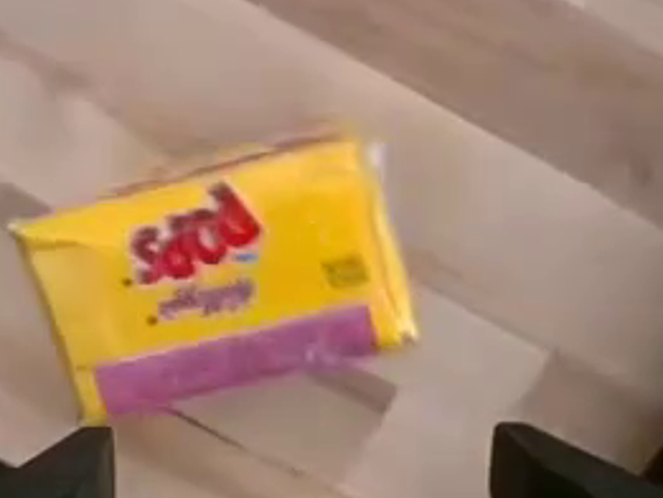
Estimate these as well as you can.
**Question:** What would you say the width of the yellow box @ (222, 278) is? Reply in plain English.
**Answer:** Best guess: 4.0 centimeters.

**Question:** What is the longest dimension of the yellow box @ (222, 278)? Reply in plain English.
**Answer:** About 6.7 centimeters.

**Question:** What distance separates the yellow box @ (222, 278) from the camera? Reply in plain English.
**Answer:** 15.7 centimeters.

